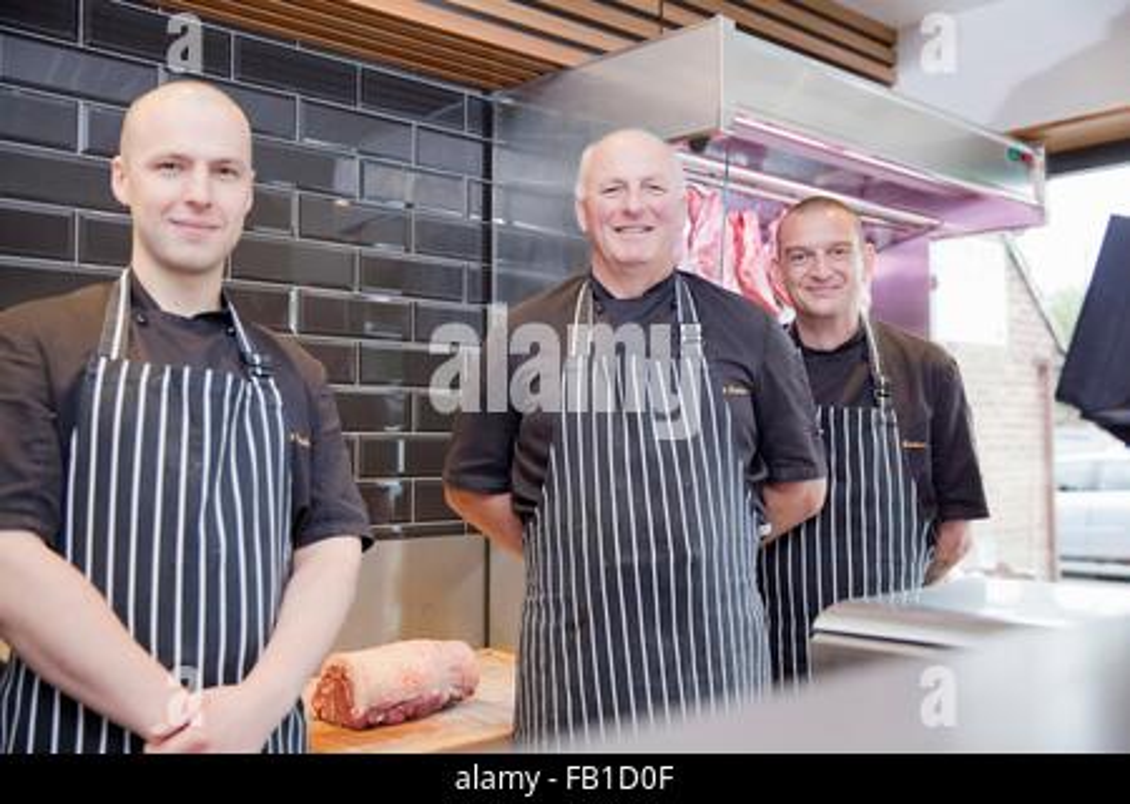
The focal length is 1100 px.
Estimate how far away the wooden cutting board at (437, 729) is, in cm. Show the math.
Endpoints: (311, 749), (514, 663)
Physical size ~ 38.7 cm
Size in pixels = sqrt((514 - 311)**2 + (749 - 663)**2) = 220 px
Depth = focal length * physical size / size in pixels = 1100 * 38.7 / 220 = 193.5 cm
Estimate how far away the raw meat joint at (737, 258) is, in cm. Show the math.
Endpoints: (691, 183), (780, 316)
Physical size ~ 39.4 cm
Size in pixels = sqrt((780 - 691)**2 + (316 - 183)**2) = 160 px
Depth = focal length * physical size / size in pixels = 1100 * 39.4 / 160 = 270.9 cm
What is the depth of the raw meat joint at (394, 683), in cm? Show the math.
Endpoints: (310, 700), (479, 666)
Physical size ~ 30.8 cm
Size in pixels = sqrt((479 - 310)**2 + (700 - 666)**2) = 172 px
Depth = focal length * physical size / size in pixels = 1100 * 30.8 / 172 = 197.0 cm
